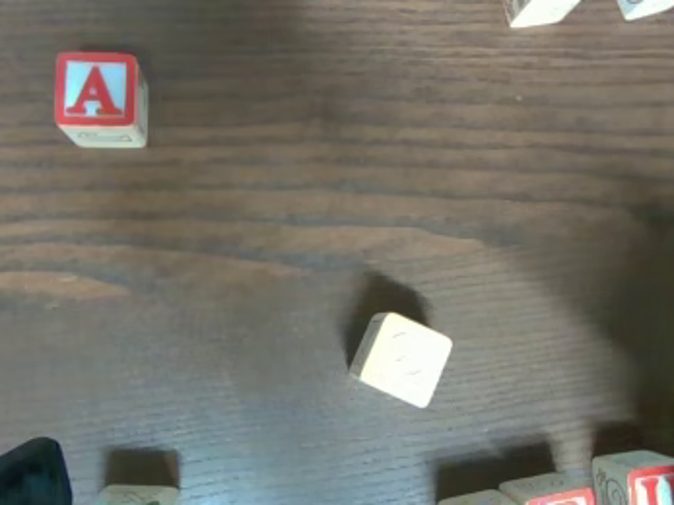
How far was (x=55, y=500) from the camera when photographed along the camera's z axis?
9.7 cm

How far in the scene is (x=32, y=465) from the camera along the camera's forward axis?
9.1cm

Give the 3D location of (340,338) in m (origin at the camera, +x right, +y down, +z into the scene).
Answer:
(0.002, 0.038, 0.282)

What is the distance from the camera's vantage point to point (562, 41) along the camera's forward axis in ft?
1.031

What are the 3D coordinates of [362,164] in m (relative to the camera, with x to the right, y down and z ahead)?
(0.012, -0.041, 0.293)

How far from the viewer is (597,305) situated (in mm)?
300

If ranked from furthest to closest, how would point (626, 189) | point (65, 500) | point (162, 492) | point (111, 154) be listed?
1. point (626, 189)
2. point (111, 154)
3. point (162, 492)
4. point (65, 500)

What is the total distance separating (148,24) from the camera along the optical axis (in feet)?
0.942

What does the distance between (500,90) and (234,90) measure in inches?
5.04

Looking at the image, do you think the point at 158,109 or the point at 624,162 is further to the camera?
the point at 624,162

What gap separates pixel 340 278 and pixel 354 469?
8.4cm

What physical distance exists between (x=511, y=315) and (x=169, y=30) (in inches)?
8.06

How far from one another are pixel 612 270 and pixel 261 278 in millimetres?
170

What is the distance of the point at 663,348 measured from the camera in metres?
0.303

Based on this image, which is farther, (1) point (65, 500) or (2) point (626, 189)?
(2) point (626, 189)

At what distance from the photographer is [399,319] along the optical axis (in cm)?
25.6

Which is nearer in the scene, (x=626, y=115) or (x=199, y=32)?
(x=199, y=32)

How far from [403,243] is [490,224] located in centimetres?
4.4

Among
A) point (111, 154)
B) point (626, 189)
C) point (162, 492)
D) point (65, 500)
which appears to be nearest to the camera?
point (65, 500)

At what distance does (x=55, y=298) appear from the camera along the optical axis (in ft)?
0.881

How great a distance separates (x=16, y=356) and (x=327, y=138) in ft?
0.528

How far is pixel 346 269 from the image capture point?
28.6cm

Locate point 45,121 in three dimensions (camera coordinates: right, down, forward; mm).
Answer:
(-125, -56, 276)
